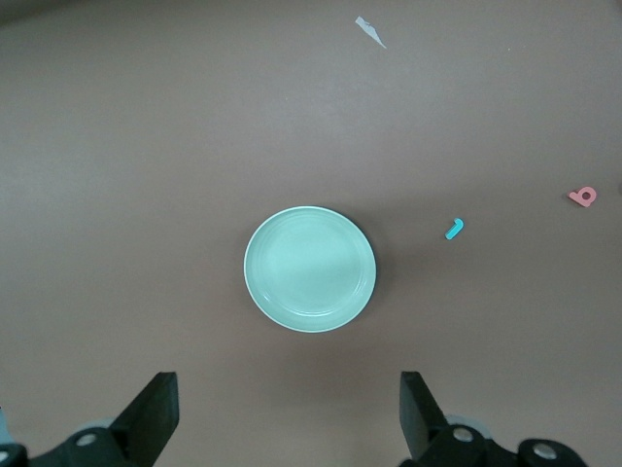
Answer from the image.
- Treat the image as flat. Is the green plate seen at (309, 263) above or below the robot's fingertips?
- Above.
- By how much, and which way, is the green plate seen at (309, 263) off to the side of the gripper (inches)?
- Right 0.1 inches.
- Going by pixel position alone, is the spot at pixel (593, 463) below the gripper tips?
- Yes.
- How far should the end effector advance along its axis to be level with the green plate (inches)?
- About 16.3 inches.
